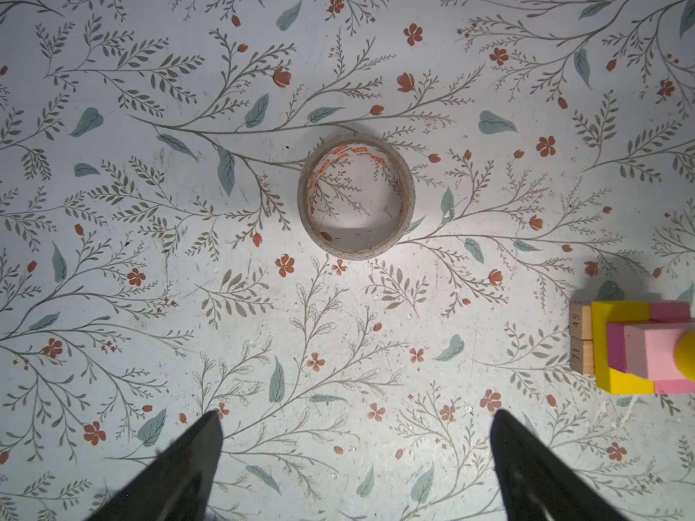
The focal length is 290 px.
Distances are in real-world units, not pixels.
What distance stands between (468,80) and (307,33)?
0.470ft

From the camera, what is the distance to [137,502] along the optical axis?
0.205 feet

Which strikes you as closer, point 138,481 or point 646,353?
point 138,481

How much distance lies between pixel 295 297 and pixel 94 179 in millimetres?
201

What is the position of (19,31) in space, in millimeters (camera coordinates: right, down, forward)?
(-291, -190, 269)

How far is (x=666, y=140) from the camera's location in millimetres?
233

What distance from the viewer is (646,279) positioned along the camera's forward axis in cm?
23.1

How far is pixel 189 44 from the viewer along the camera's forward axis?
0.260 m

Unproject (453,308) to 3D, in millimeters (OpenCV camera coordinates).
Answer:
(88, 37, 239)

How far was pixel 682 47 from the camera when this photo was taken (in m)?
0.235

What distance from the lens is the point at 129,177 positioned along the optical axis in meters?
0.259

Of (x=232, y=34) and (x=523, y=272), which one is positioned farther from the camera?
(x=232, y=34)

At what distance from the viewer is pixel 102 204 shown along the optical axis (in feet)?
0.850

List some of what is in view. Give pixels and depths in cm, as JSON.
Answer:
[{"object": "tower", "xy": [641, 347], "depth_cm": 17.5}, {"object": "tan blocks", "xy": [581, 336], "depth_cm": 21.9}, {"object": "tape roll", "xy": [356, 198], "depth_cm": 24.7}]

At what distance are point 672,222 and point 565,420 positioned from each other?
17.4cm

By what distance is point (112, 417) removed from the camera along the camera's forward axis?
252mm

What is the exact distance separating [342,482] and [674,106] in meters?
0.397

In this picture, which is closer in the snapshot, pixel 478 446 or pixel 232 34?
pixel 478 446
